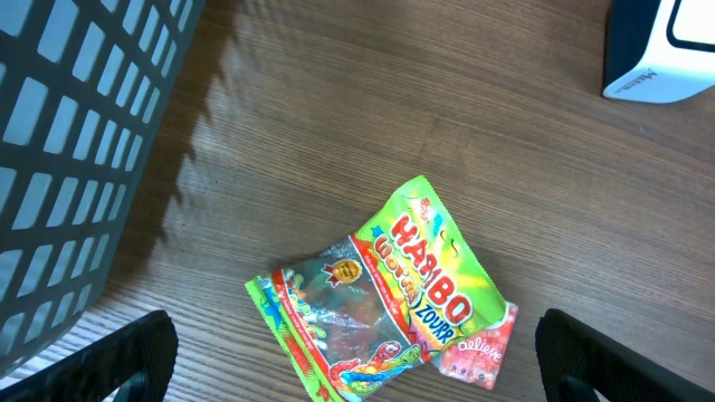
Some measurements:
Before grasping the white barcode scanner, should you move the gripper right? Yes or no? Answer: Yes
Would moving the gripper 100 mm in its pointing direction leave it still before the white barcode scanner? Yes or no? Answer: Yes
